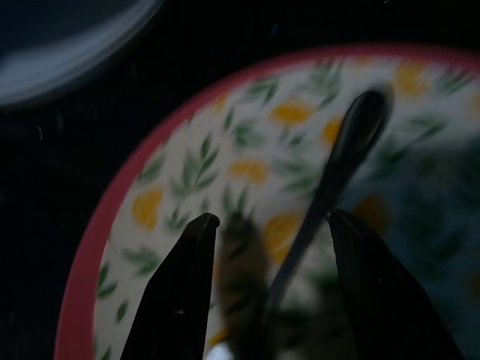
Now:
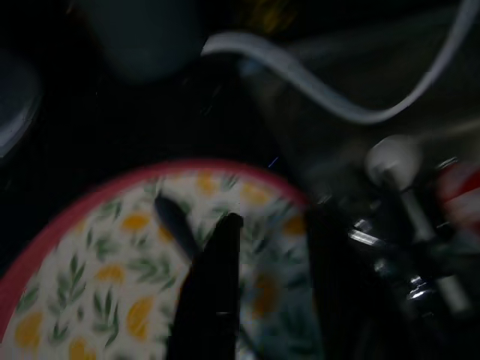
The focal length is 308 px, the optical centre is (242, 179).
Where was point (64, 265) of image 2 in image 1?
[195, 144]
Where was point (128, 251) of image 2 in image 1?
[275, 148]
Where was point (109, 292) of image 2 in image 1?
[244, 193]
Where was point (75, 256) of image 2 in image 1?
[208, 137]
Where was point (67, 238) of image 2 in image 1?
[203, 114]
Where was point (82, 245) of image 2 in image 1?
[218, 127]
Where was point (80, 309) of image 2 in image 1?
[206, 202]
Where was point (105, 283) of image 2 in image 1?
[240, 180]
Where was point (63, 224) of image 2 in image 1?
[201, 97]
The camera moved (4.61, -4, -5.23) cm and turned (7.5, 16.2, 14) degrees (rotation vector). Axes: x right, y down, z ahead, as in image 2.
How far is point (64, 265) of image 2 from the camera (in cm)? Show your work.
In image 1: (195, 144)
Lens distortion: small
With the camera's turn undone = (195, 144) rotated by (-7.5, -16.2, -14) degrees = (97, 208)
Parallax in y = 208 − 265 = -57 px
Pixels from centre = 208 − 179 = 29 px
Depth = (focal length × move down − pixels from centre × move ahead) ÷ parallax = (308 × (-4) − 29 × (-5.23)) ÷ (-57) = (-1232 − (-151.67)) ÷ (-57) = -1080.33 ÷ (-57) = 19.0 cm
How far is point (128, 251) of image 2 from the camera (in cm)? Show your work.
In image 1: (275, 148)
Lens distortion: small
With the camera's turn undone = (275, 148) rotated by (-7.5, -16.2, -14) degrees = (184, 192)
Parallax in y = 192 − 251 = -59 px
Pixels from centre = 192 − 179 = 13 px
Depth = (focal length × move down − pixels from centre × move ahead) ÷ parallax = (308 × (-4) − 13 × (-5.23)) ÷ (-59) = (-1232 − (-67.99)) ÷ (-59) = -1164.01 ÷ (-59) = 19.7 cm
